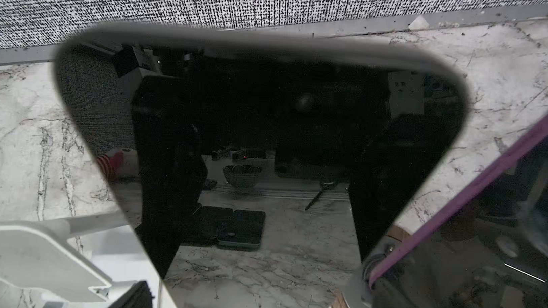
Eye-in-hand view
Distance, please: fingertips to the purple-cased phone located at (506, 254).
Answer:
approximately 0.101m
